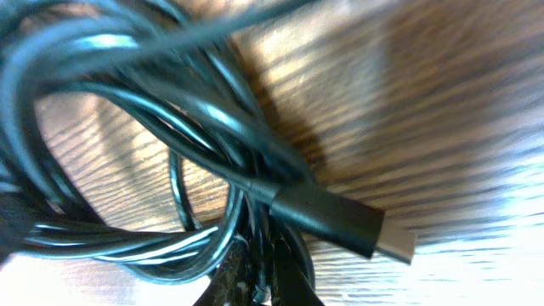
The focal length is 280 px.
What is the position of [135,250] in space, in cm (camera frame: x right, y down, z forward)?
(-5.0, 3.7, 10.3)

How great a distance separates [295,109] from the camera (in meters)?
0.084

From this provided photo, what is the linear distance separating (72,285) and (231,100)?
263 mm

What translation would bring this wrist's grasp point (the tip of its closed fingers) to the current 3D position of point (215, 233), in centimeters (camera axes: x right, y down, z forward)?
(-1.9, -0.6, 0.4)

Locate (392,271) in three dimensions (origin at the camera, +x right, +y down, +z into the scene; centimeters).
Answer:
(4.0, 3.9, 9.0)

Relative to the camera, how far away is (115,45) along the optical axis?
75mm

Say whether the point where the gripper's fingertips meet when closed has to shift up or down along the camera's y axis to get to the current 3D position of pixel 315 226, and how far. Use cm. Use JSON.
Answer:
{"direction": "up", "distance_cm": 1.7}

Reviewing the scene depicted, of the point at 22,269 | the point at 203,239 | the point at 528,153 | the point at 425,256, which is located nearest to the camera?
the point at 528,153

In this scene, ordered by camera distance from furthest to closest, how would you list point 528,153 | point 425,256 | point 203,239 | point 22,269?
point 22,269, point 203,239, point 425,256, point 528,153

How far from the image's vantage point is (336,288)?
0.339ft

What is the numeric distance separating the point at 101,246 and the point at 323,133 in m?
0.088

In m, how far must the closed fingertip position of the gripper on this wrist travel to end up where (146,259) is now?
0.049

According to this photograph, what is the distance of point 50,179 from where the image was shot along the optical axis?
3.83 inches

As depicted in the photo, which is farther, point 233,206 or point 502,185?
point 233,206

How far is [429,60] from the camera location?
2.53 inches

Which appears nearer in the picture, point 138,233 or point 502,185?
point 502,185

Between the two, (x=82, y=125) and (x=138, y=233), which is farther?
(x=82, y=125)

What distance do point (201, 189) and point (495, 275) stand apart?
0.102m

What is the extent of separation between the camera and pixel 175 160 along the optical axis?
11.4 cm

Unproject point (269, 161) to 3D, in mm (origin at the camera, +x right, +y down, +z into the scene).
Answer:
(0, 3, 76)

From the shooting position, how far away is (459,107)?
0.065 m

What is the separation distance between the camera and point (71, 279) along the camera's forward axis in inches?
9.21

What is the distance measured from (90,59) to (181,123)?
0.100 feet

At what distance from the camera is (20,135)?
0.087m

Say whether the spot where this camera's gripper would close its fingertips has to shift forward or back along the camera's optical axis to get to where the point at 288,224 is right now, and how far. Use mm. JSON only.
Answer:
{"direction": "back", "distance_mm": 23}

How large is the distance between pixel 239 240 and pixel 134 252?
4.3cm
